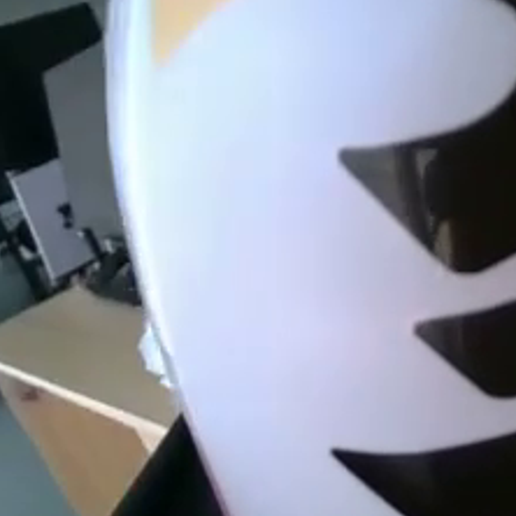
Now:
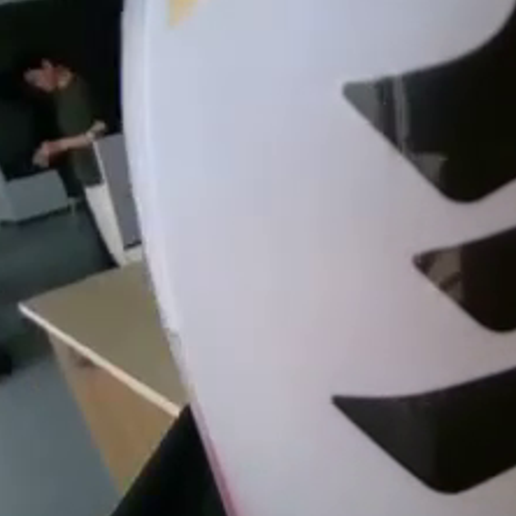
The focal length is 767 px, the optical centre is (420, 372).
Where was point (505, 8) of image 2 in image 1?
moved
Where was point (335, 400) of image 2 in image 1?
moved
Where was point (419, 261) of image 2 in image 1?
moved
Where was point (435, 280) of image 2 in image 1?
moved
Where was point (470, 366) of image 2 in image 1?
moved
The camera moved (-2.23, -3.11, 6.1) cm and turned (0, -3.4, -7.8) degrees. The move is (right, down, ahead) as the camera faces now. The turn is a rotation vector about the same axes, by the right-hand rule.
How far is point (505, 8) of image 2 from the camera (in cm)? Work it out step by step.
Match in image 1: it moved, so can't triangulate
Depth ~ 4.8 cm
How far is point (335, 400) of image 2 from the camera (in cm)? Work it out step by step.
Match in image 1: it moved, so can't triangulate
Depth ~ 6.1 cm
